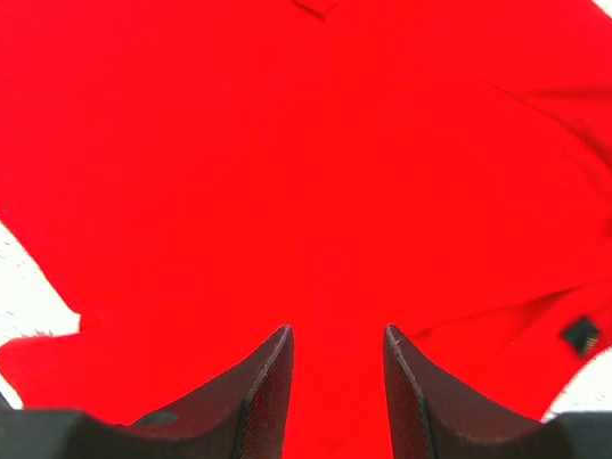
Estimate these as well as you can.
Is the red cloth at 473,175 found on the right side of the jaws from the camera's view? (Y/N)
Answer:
Y
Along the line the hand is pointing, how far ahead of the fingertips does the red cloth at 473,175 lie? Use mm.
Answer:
115 mm
